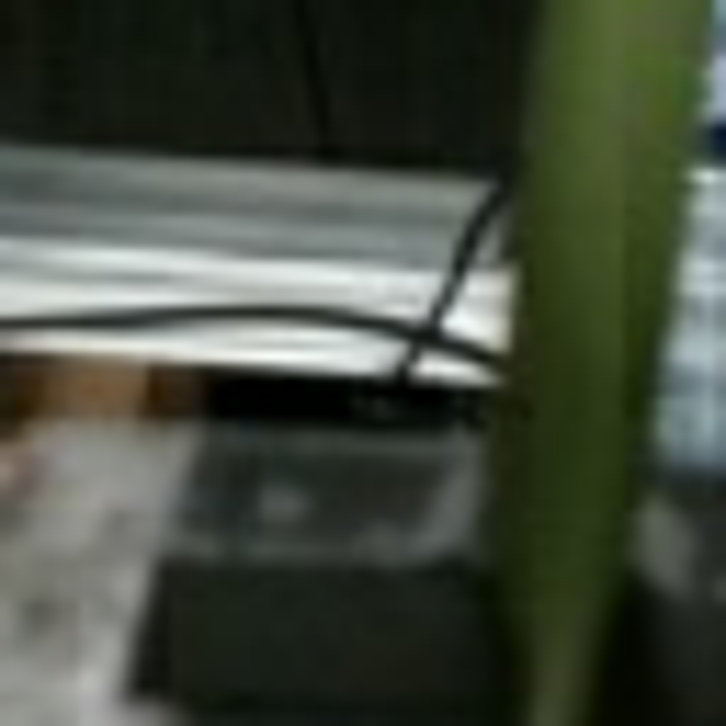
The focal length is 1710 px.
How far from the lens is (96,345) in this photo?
23.58 inches

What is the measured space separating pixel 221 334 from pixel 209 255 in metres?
0.035

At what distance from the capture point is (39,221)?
1.900 ft

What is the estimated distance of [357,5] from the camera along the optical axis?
5.377 feet

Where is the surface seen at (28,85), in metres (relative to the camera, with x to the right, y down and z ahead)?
(-0.314, -0.262, 1.636)

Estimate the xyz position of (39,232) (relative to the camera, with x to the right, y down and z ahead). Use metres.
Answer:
(-0.107, -0.043, 0.576)

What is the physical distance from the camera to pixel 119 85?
162.7 centimetres

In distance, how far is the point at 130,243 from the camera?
57.3cm

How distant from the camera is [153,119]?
163.9 centimetres

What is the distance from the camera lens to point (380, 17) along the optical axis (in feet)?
5.384

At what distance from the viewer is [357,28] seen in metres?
1.648

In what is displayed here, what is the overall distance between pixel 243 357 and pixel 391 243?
0.067m

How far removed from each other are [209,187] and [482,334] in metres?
0.107

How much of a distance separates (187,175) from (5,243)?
2.57 inches

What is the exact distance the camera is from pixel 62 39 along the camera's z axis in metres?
1.614

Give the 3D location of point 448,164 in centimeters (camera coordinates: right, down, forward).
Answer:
(8.4, -19.6, 168.7)
